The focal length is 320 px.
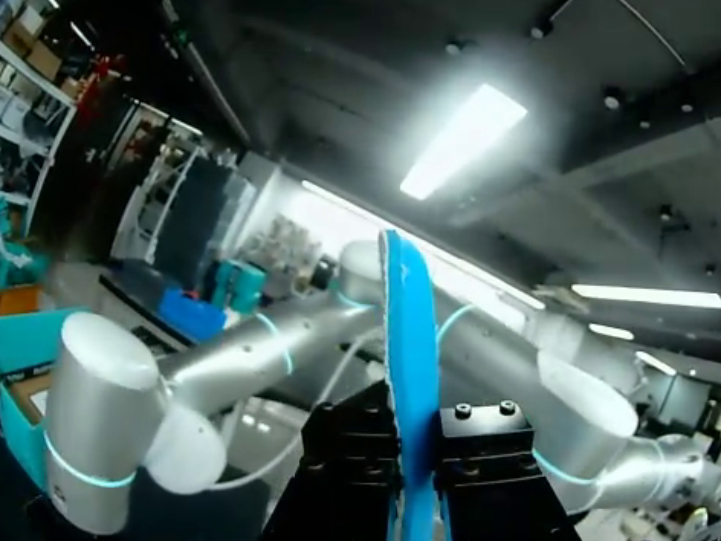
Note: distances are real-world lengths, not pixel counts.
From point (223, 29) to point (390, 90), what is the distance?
2284mm

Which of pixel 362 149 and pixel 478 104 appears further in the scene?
pixel 362 149

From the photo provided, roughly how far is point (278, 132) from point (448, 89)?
3.302 metres

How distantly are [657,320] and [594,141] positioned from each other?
3.882 meters

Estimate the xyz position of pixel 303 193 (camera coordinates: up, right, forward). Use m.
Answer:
(1.295, -1.000, 5.358)

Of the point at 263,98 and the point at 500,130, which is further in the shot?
the point at 263,98

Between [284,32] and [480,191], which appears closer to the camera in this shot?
[284,32]

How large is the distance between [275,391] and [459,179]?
11.162 ft

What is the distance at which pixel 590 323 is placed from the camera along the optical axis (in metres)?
4.657

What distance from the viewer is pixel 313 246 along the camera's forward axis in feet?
16.582

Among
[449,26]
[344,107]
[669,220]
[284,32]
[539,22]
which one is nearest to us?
[539,22]

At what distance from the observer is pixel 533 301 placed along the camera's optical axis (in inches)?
193.37

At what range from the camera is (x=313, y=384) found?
1576 mm

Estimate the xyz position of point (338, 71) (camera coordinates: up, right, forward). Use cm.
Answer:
(212.5, -32.0, 300.8)

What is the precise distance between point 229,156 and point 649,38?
18.866ft

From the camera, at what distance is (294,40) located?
2799 mm

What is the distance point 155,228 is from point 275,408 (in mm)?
3782

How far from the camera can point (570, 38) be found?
52.73 inches

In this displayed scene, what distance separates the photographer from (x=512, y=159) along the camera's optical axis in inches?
114.09

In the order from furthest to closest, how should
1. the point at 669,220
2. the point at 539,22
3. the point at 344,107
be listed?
1. the point at 344,107
2. the point at 669,220
3. the point at 539,22

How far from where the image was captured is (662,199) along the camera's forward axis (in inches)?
78.60

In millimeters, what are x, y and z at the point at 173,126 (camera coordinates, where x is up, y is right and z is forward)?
(2143, -3006, 4038)

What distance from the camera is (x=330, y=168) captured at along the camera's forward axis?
5209mm
